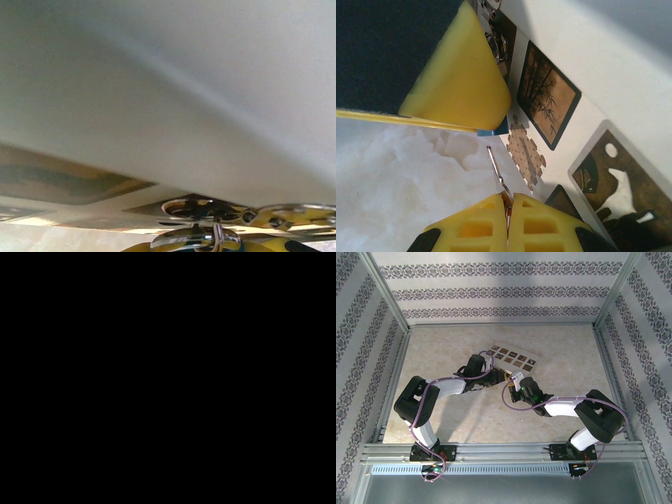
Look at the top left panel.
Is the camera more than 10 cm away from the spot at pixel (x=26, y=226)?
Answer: yes
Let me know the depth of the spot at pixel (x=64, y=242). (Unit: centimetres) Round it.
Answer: 14 cm
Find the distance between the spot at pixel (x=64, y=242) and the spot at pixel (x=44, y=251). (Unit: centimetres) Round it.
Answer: 1 cm
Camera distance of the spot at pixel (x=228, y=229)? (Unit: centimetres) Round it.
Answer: 8 cm
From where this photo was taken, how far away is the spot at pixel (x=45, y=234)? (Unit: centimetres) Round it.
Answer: 14 cm
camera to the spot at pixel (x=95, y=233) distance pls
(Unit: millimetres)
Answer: 157 mm
